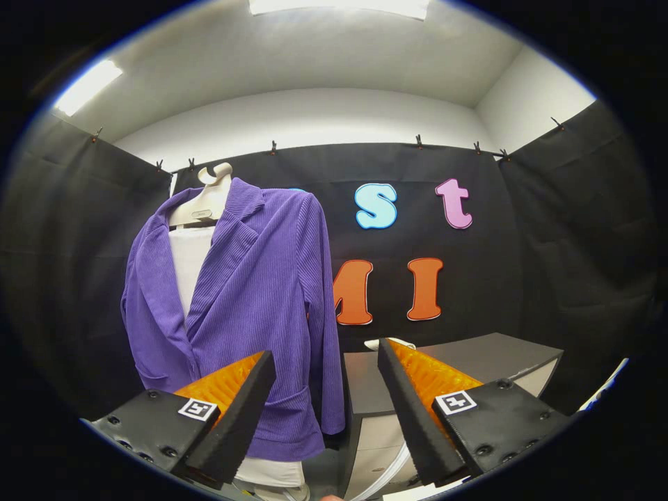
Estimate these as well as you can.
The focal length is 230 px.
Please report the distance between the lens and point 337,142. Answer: About 44.0 inches.
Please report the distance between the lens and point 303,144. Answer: About 44.9 inches.
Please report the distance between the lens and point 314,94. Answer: About 60.4 inches.
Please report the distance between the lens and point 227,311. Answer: About 12.1 inches.
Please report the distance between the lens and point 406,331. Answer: About 35.4 inches.
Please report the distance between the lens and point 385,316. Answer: About 36.1 inches.
